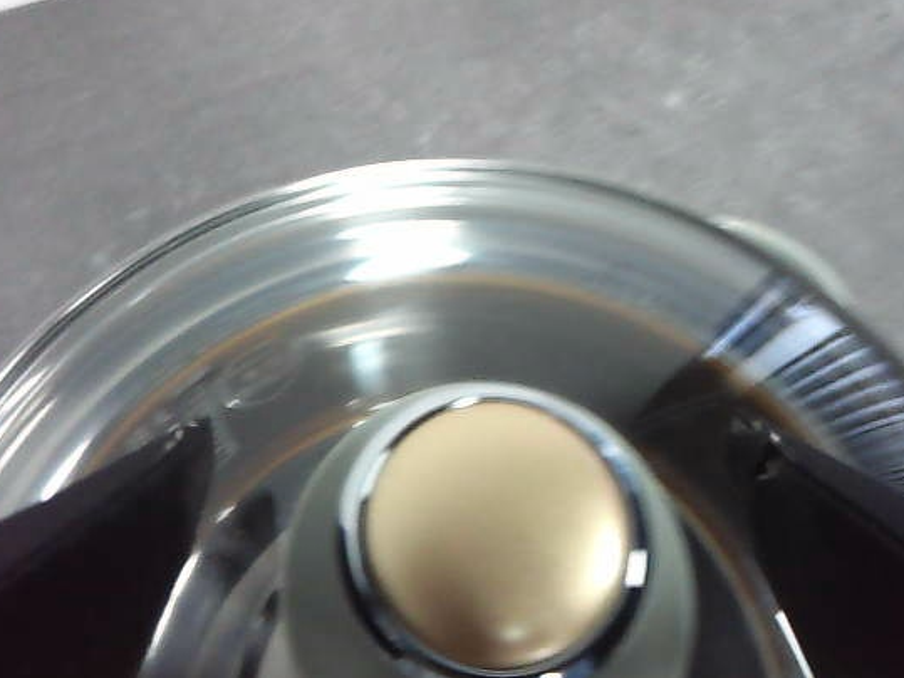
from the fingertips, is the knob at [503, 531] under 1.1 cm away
No
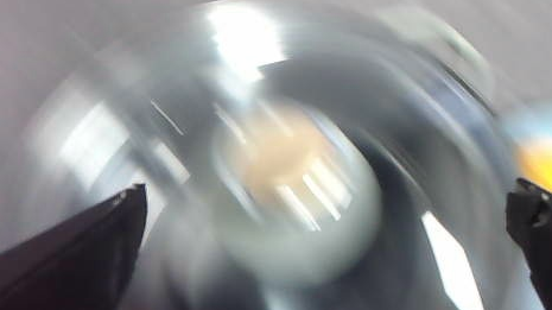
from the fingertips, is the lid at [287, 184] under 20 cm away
Yes
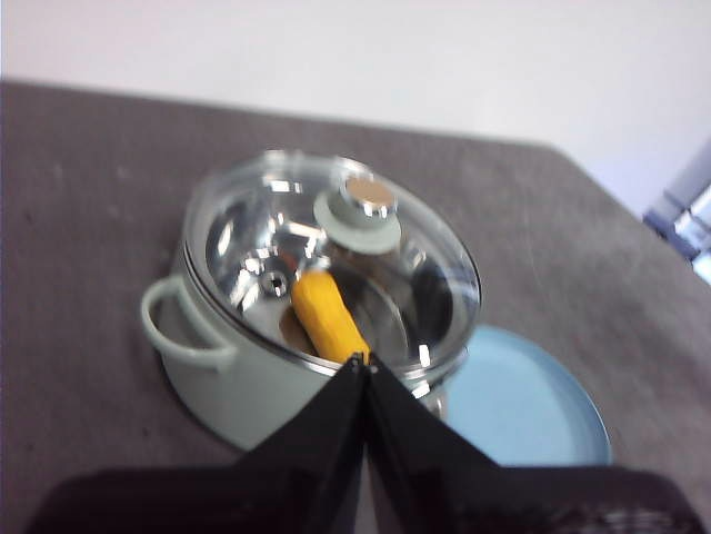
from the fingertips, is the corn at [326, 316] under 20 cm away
No
